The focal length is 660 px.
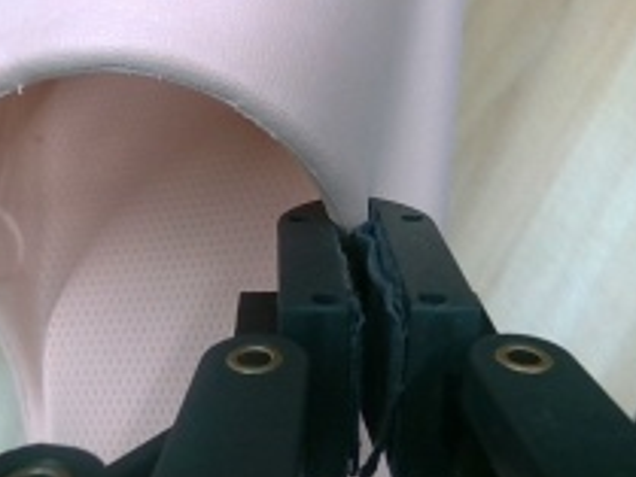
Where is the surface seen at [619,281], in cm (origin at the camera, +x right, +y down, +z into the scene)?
(14.0, 2.0, 30.8)

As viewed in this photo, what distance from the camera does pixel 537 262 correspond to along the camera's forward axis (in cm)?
31.1

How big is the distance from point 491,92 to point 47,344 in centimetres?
24.2

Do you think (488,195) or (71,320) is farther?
(488,195)

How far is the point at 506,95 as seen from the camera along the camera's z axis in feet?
1.071

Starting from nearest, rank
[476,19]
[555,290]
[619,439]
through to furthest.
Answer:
[619,439] < [555,290] < [476,19]

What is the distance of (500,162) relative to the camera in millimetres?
321

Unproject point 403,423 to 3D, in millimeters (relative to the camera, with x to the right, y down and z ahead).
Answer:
(11, 25, 87)

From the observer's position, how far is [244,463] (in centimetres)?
6.2

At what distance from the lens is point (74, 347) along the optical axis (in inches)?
6.70

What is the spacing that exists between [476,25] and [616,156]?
0.093m

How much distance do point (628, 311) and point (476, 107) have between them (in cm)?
11.9

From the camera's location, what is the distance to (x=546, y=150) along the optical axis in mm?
320

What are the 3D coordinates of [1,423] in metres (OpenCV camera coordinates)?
(-0.153, 0.089, 0.309)

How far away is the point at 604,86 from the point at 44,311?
0.276 m

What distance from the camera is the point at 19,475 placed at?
61mm

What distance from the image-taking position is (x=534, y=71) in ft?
1.076

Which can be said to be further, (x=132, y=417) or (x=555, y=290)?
(x=555, y=290)

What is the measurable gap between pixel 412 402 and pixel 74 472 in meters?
0.044

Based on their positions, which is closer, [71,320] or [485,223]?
[71,320]

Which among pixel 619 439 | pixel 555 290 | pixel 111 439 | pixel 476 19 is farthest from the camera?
pixel 476 19

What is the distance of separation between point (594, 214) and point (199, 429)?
287mm

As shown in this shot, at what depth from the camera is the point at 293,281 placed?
0.306ft
